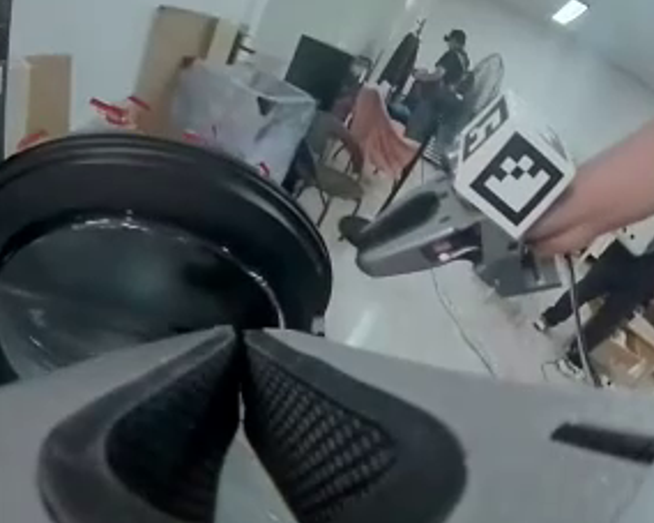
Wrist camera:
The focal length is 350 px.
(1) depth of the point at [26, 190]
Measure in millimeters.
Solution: 241 millimeters
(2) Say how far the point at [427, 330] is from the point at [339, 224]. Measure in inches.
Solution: 34.7 inches
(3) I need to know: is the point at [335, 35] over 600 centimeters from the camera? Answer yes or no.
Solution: No
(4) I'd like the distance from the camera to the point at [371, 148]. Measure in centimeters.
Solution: 301.6 centimeters
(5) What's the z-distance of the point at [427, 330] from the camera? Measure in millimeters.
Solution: 2145 millimeters
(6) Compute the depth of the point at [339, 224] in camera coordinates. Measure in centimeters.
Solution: 245.1 centimeters
